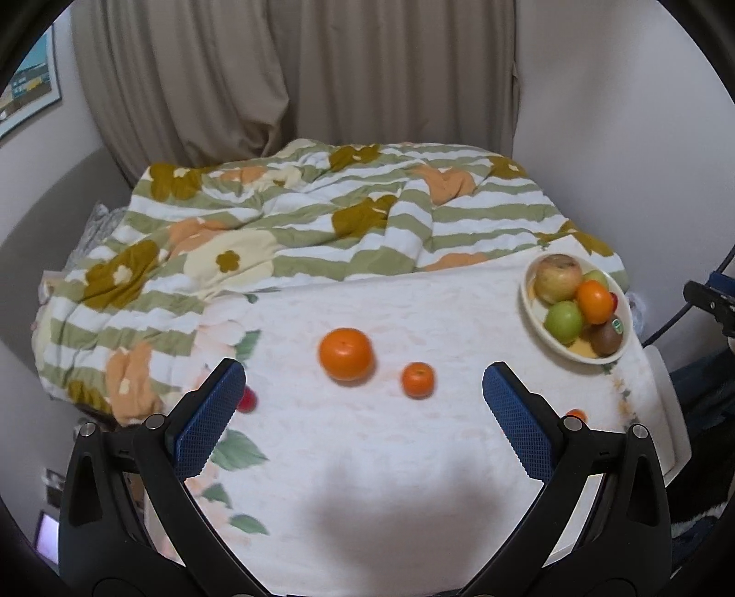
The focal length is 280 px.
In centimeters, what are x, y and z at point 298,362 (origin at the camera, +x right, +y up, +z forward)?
(-7.9, -9.7, 31.9)

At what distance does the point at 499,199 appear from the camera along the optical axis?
2.774 feet

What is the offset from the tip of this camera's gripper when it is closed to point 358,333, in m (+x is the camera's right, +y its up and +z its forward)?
(-0.008, -0.020, 0.163)

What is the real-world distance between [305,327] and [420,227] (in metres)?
0.450

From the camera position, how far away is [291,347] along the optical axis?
33.4cm

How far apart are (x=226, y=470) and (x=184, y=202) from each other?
0.912 metres

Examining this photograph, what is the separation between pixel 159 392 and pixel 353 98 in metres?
1.364

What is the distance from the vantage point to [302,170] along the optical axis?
1.008 meters

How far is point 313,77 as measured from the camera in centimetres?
101.2

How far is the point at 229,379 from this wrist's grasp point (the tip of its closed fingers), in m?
0.064

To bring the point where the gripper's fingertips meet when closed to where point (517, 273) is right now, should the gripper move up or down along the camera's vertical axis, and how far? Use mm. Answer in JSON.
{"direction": "up", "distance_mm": 46}

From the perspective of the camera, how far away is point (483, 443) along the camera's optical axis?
0.779ft

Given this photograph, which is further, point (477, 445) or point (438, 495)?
point (477, 445)

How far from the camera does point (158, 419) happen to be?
61 millimetres

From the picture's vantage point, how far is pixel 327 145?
3.871ft

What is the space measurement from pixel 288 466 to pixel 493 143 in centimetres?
161.5

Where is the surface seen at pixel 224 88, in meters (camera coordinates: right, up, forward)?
(-0.617, 0.841, 0.914)

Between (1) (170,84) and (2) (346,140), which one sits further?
(2) (346,140)

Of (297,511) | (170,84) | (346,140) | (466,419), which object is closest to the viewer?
(297,511)

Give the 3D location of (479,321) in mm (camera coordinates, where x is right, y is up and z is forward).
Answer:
(146, -52, 342)

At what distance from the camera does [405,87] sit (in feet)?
3.570

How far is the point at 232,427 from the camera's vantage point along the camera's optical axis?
10.31 inches

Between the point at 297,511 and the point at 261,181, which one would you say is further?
the point at 261,181

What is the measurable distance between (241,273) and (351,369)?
52.9 cm

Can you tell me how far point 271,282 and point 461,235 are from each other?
521 mm

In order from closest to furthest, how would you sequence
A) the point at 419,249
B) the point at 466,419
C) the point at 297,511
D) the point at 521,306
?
the point at 297,511
the point at 466,419
the point at 521,306
the point at 419,249

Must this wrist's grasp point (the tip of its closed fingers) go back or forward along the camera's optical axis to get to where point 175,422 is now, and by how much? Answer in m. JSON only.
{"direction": "back", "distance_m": 0.070}
